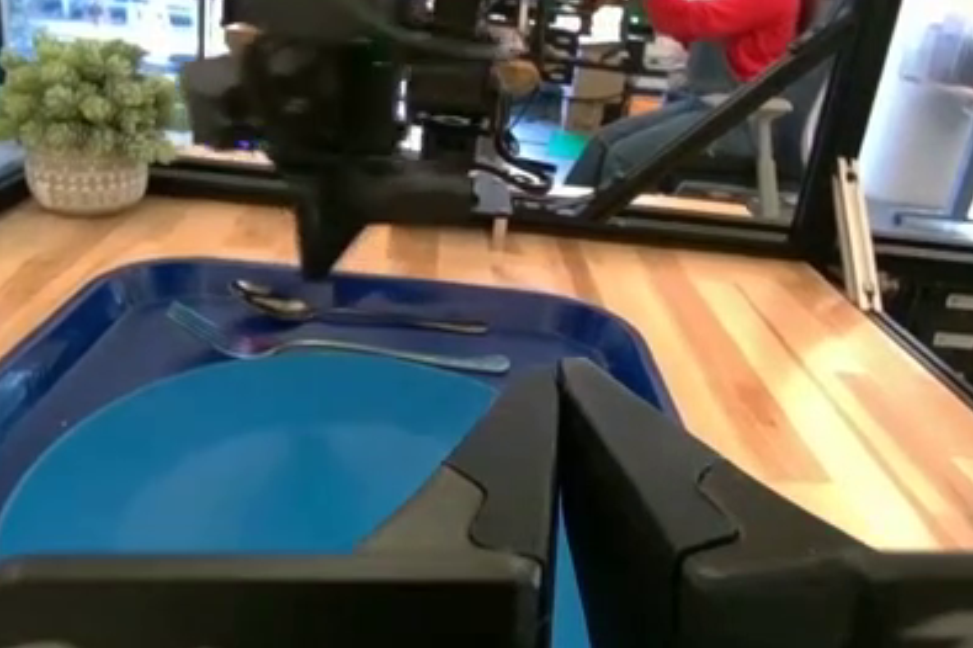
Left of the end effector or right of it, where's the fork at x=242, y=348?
Left!
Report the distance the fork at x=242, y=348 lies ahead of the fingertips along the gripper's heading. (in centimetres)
Something like 33.3 cm.
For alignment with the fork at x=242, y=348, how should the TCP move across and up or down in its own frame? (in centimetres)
Aligning the claw with the fork at x=242, y=348 in gripper coordinates takes 15.3 cm to the left and 16.0 cm down.
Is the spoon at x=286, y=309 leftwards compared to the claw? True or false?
true
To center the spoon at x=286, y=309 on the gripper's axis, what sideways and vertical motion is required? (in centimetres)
Move 13.5 cm to the left and 15.3 cm down.
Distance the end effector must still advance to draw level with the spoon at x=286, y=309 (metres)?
The spoon at x=286, y=309: 0.378 m.
